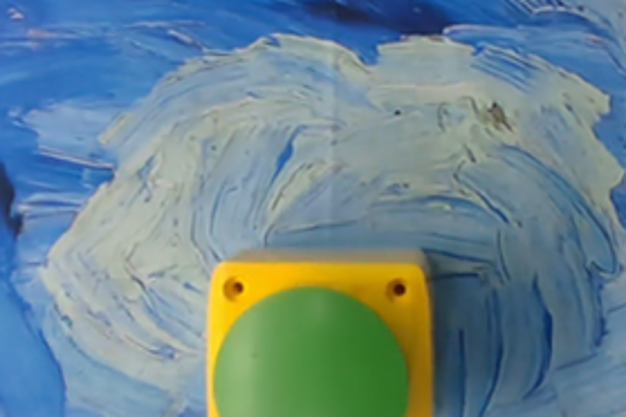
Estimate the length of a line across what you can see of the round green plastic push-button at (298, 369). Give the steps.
Physical size ~ 5.7 cm
Edges: (213, 372), (404, 366)
Size in the image = sqrt((404 - 213)**2 + (372 - 366)**2) = 191 px
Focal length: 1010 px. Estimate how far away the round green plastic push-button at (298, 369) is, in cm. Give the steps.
Distance from the camera = focal length * physical size / size in the image = 1010 * 5.7 / 191 = 30.1 cm
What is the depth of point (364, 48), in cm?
38.2
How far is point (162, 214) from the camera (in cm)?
39.1
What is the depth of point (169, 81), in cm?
39.0
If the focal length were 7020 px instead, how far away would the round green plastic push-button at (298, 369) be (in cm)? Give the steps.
Distance from the camera = focal length * physical size / size in the image = 7020 * 5.7 / 191 = 209.5 cm
